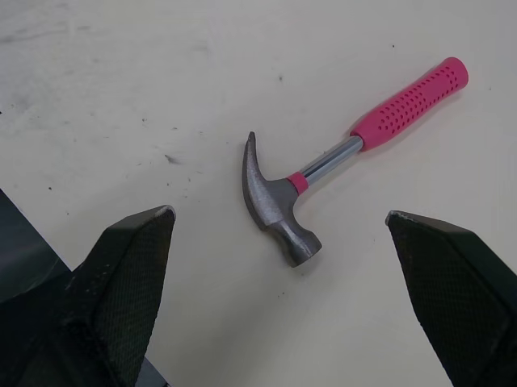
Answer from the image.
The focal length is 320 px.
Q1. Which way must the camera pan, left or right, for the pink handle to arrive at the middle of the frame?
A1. right

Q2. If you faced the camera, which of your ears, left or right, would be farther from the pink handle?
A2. right

